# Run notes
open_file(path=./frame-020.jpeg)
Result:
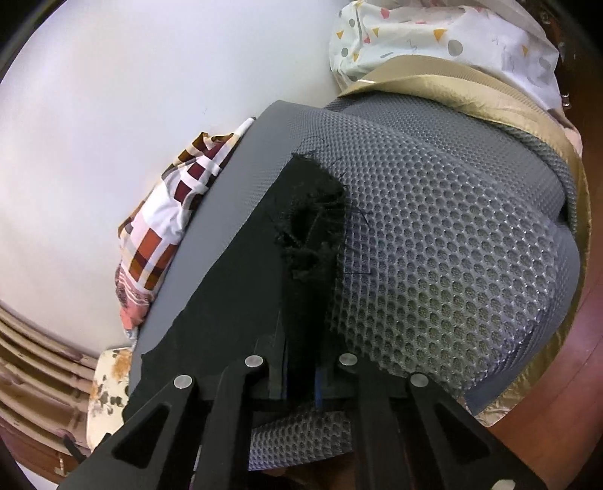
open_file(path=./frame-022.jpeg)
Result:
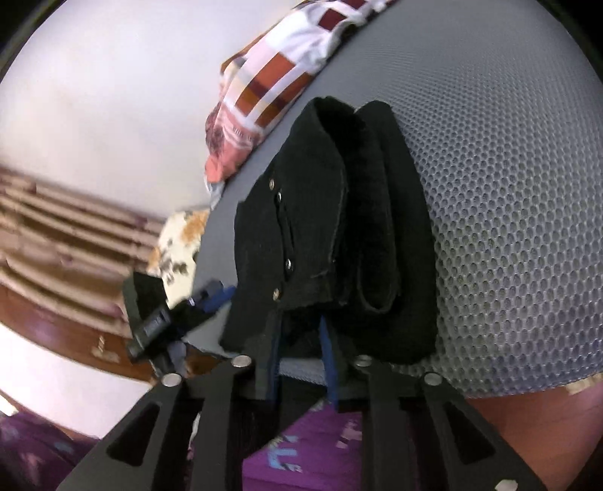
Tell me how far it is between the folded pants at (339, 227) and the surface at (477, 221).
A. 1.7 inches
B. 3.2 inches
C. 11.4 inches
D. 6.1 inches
B.

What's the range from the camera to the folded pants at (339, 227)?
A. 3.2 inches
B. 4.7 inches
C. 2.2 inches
B.

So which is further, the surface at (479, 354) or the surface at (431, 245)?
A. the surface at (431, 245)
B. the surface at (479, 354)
A.

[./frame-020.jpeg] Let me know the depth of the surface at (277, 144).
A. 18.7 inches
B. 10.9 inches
B.

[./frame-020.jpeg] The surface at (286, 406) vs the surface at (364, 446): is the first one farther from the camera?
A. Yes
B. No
A.

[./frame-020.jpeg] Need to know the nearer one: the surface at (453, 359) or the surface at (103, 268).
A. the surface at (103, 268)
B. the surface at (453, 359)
B.

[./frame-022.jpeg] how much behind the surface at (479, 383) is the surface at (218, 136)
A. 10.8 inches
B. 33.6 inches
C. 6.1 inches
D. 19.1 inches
D.

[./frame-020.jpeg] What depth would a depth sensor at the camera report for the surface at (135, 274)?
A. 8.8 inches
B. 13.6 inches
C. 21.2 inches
C.

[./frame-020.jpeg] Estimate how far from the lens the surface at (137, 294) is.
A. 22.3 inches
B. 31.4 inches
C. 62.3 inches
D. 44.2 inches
A.

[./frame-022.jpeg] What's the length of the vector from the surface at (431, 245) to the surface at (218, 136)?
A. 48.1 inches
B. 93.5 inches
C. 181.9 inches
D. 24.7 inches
D.

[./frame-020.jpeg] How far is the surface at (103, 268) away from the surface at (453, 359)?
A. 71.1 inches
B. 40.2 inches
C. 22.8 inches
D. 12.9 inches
B.

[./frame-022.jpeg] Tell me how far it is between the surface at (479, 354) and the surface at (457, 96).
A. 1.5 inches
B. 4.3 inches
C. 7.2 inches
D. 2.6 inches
C.

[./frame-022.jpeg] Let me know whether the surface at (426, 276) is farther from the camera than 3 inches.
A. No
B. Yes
B.

